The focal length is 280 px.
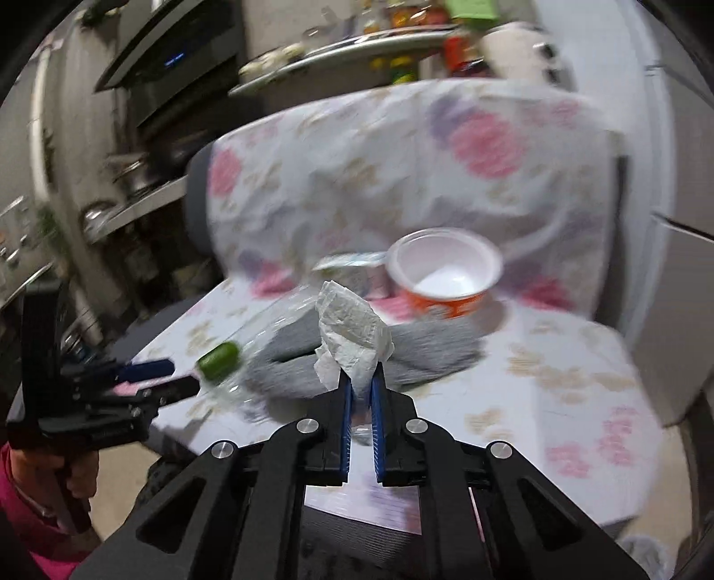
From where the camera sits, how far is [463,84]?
0.307 meters

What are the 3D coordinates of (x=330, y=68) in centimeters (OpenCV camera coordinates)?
(-9.7, -79.3, 67.2)

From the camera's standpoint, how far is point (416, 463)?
2.63 inches

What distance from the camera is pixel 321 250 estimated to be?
465 mm

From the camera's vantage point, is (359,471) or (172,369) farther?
(172,369)

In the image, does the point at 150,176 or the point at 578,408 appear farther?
the point at 150,176

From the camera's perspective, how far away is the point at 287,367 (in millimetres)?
222

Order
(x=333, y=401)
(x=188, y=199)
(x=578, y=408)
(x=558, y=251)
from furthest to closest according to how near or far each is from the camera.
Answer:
(x=188, y=199), (x=558, y=251), (x=578, y=408), (x=333, y=401)

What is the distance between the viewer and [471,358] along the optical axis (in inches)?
11.60

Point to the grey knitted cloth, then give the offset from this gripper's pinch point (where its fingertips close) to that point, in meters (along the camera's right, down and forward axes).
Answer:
(401, 353), offset (0.041, 0.013, 0.143)

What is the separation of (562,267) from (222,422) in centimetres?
50.0

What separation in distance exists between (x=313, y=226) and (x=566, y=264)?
0.415 m

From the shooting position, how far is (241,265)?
21.89 inches

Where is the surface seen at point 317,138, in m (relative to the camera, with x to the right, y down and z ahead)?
(-0.070, -0.273, 0.390)

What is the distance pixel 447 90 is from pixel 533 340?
38.8 cm

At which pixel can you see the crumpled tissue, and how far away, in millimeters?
[352,330], 107 millimeters

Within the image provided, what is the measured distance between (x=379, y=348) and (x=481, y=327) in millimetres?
282

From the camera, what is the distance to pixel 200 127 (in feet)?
2.972

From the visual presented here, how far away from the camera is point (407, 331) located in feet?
0.961
